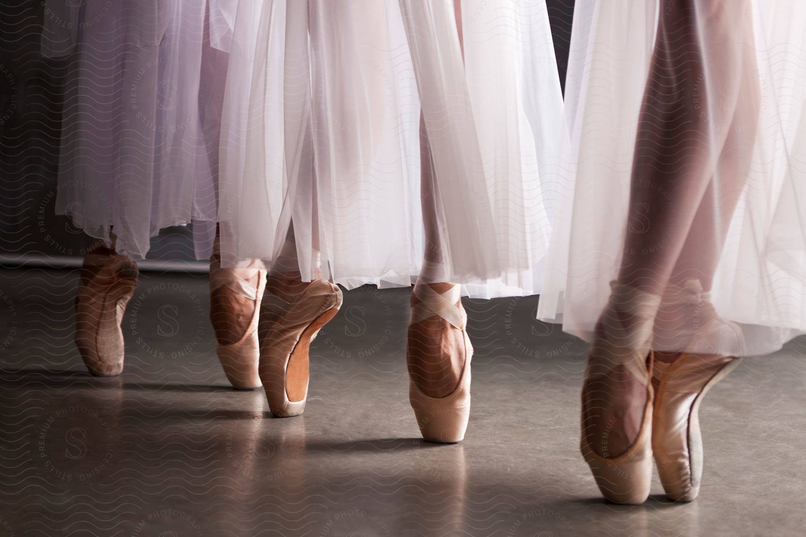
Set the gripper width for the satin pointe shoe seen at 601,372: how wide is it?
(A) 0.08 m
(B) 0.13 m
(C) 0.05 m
A
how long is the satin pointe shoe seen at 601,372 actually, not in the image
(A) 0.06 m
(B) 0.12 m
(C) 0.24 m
C
